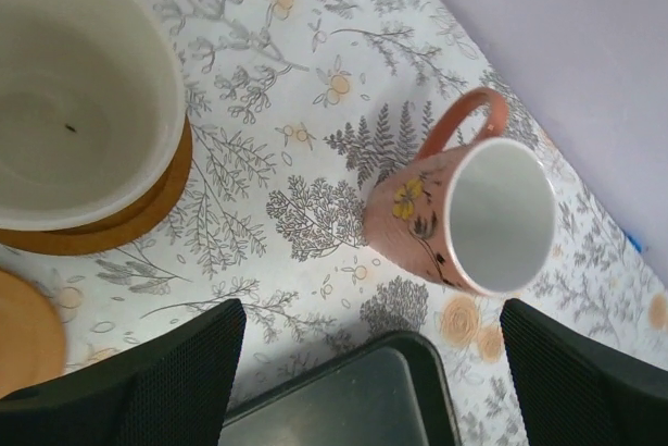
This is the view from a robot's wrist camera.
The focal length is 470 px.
the pinkish patterned mug at column 486, row 212 left-right offset from the fingertips ... 6.5 cm right.
the brown coaster at column 102, row 235 fingertip range ... 15.3 cm.
the pinkish patterned mug at column 486, row 212 offset from fingertips along pointing direction ... 11.4 cm.
